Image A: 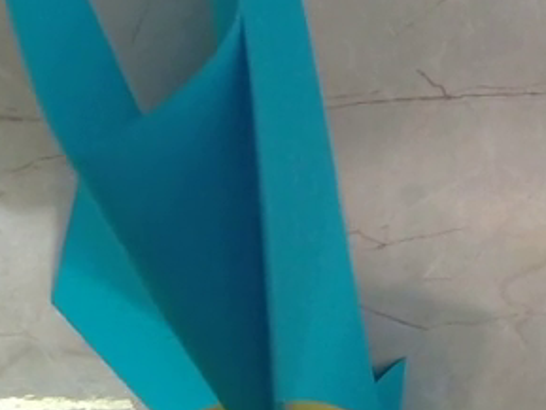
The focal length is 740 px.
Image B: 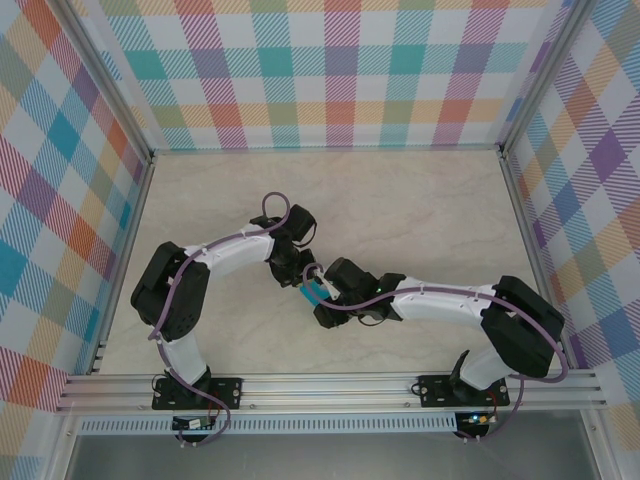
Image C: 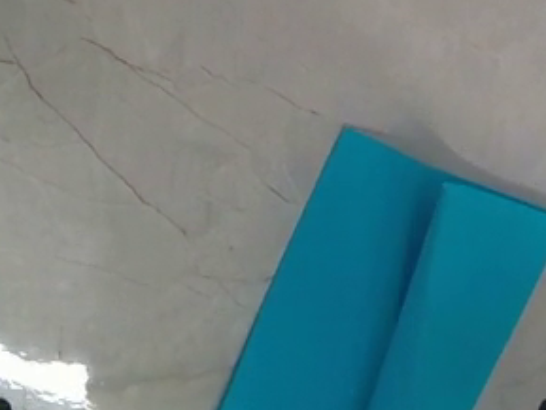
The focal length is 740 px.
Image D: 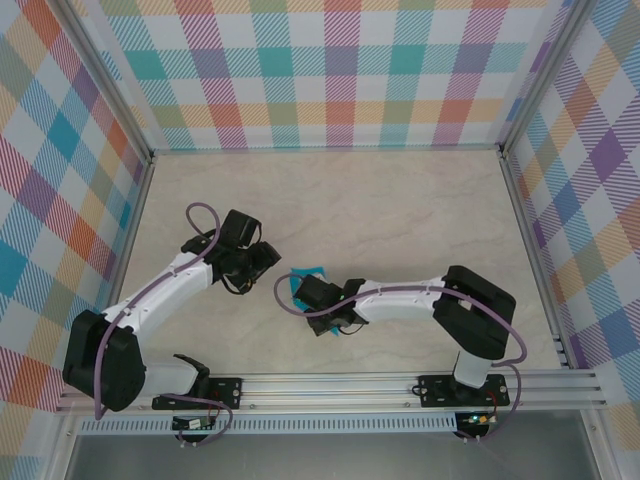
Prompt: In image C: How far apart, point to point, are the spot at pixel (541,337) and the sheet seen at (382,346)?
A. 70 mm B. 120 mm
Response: A. 70 mm

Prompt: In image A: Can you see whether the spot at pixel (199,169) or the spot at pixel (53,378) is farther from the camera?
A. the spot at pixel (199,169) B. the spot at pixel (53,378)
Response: B. the spot at pixel (53,378)

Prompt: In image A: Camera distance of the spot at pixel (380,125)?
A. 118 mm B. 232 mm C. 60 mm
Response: A. 118 mm

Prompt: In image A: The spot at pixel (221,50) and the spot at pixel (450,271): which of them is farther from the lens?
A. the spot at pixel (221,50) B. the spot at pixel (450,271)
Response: B. the spot at pixel (450,271)

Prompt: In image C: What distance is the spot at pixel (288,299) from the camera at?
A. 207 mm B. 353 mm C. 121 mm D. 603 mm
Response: A. 207 mm

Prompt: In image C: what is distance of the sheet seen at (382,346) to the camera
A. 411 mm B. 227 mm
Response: B. 227 mm

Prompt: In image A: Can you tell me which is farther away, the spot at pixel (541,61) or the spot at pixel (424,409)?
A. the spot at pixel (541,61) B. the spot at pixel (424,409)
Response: B. the spot at pixel (424,409)

